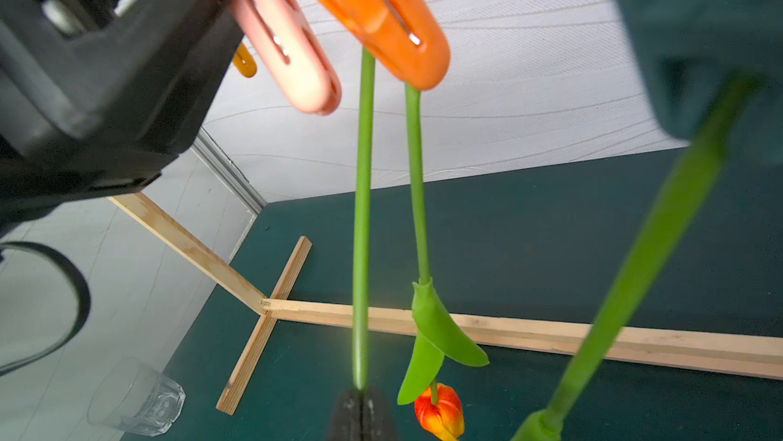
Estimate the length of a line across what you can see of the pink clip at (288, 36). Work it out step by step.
Real span ≈ 1.7 cm
Endpoints: (256, 54), (308, 26)
Apparent span = √((308 − 256)² + (54 − 26)²) = 59 px
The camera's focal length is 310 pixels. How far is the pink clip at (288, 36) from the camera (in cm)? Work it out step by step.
Depth = focal length × real span / apparent span = 310 × 1.7 / 59 = 8.9 cm
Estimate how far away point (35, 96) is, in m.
0.07
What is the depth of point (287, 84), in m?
0.09
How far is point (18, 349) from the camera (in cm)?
44.7
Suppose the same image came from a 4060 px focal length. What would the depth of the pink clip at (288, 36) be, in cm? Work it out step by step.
Depth = focal length × real span / apparent span = 4060 × 1.7 / 59 = 117.0 cm
